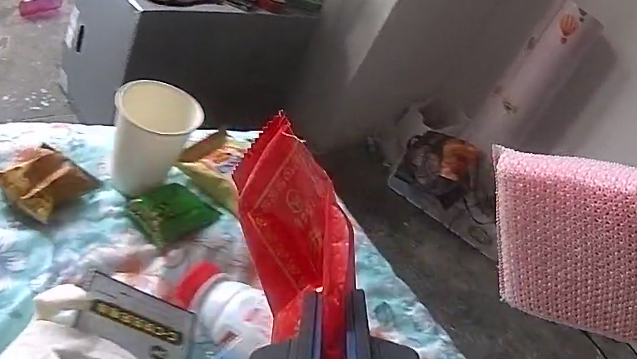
The z-distance from the camera to the white paper cup is 38 centimetres.
Along its longest axis, the white paper cup measures 9 centimetres.
